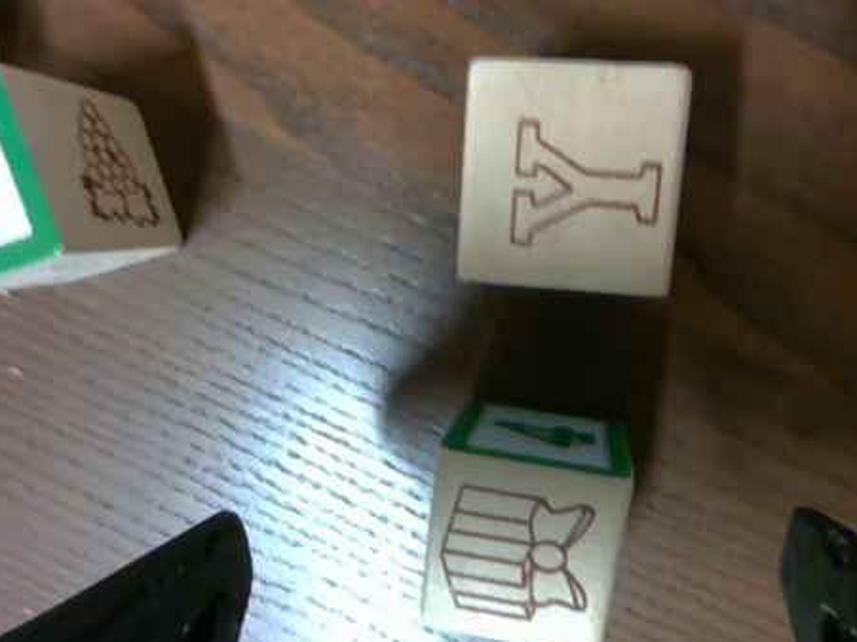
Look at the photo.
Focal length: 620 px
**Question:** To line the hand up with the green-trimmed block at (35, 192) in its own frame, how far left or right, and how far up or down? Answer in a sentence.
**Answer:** To center the green-trimmed block at (35, 192) on the tool axis, the gripper moves 7.1 cm to the left and 5.3 cm up.

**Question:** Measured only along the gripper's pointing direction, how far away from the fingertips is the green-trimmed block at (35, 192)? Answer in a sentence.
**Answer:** The gripper's remaining advance to be level with the green-trimmed block at (35, 192) is 2.1 cm.

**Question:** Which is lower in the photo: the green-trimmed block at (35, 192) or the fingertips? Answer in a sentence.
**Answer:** In the photo, the fingertips appear lower than the green-trimmed block at (35, 192).

